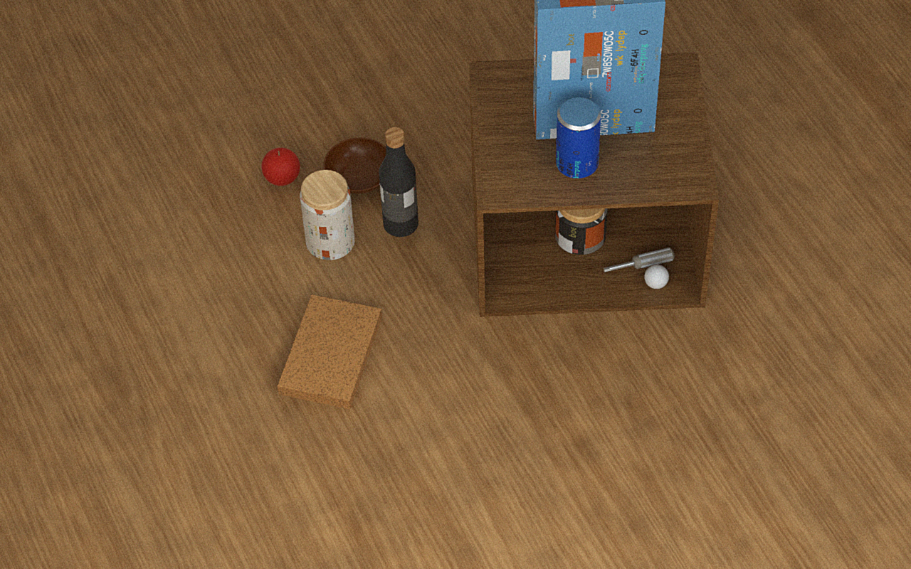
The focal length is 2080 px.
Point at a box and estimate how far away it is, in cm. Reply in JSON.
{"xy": [330, 351], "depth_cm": 333.5}
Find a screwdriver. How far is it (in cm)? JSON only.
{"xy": [646, 259], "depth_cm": 342.3}
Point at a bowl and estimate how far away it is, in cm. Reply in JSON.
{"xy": [357, 163], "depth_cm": 359.5}
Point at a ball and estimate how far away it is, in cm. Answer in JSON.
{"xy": [656, 277], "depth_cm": 338.5}
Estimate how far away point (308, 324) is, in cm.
336.7
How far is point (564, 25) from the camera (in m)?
3.05
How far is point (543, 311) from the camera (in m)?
3.39
